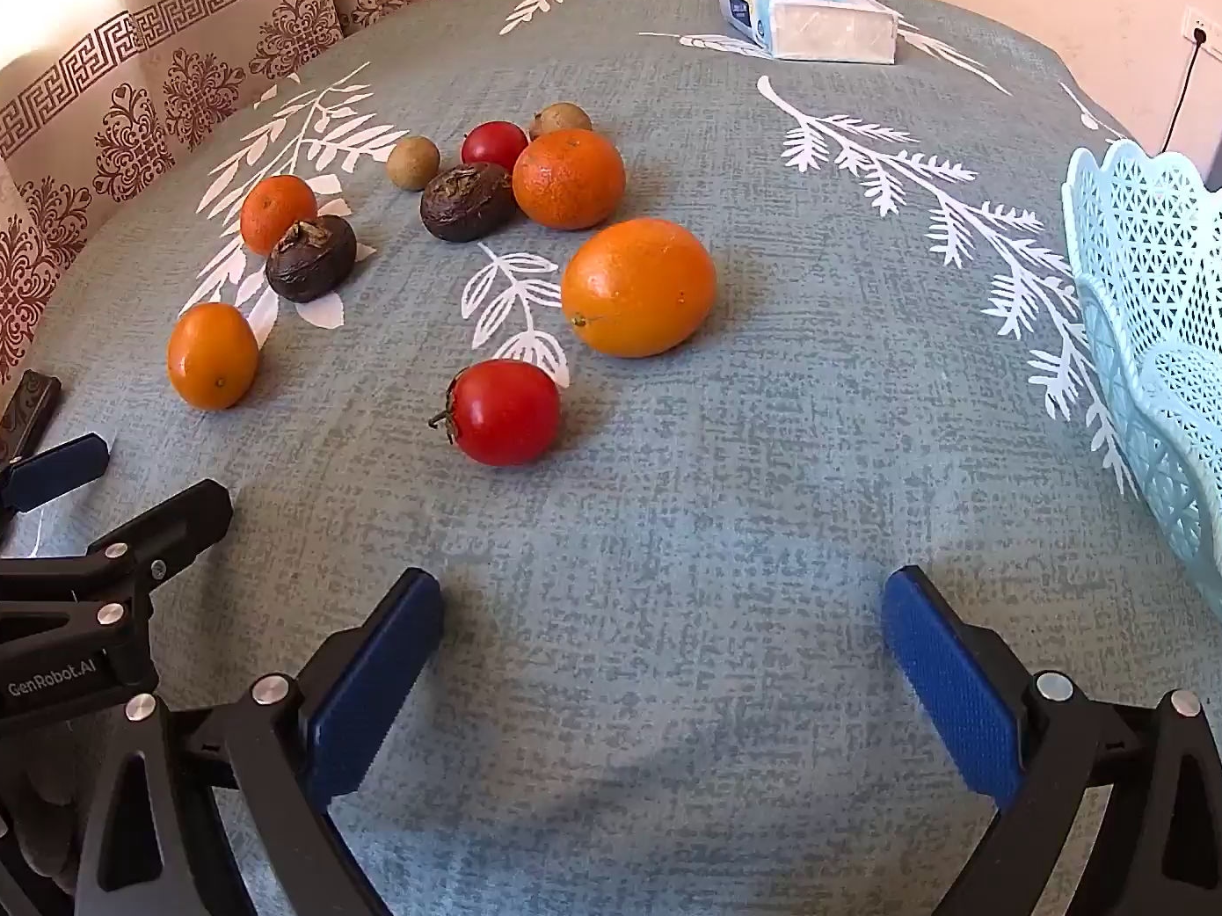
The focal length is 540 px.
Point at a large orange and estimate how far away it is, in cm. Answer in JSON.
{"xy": [639, 286], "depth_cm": 13.0}
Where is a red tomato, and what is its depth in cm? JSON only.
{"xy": [501, 412], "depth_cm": 11.8}
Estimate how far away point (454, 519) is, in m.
0.121
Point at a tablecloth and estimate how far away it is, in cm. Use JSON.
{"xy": [664, 462], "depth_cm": 12.8}
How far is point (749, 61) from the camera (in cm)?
27.6
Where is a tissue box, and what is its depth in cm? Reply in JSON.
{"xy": [809, 19], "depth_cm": 25.8}
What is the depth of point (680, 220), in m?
0.184
